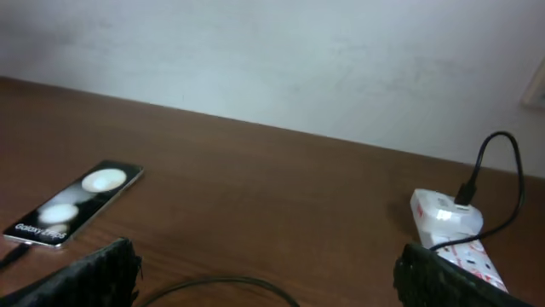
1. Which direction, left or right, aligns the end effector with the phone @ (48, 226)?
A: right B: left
B
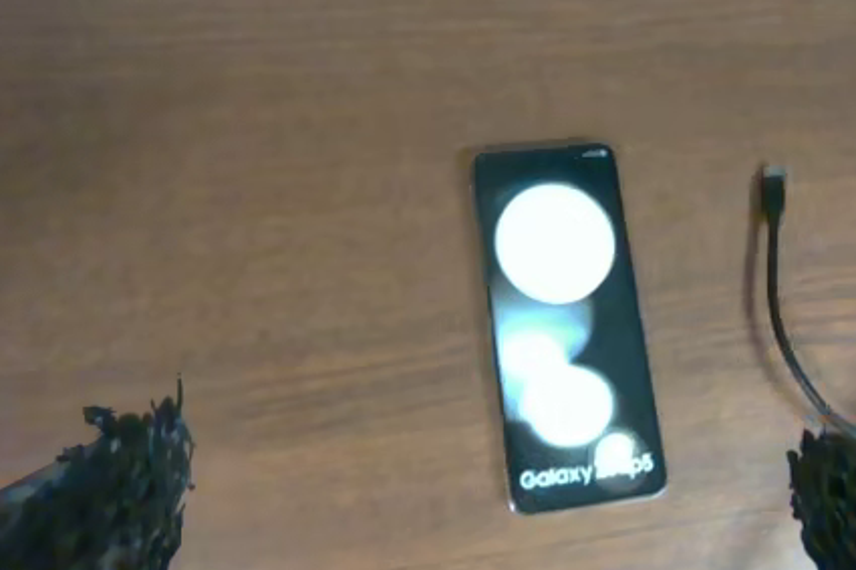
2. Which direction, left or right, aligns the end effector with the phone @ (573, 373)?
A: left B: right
B
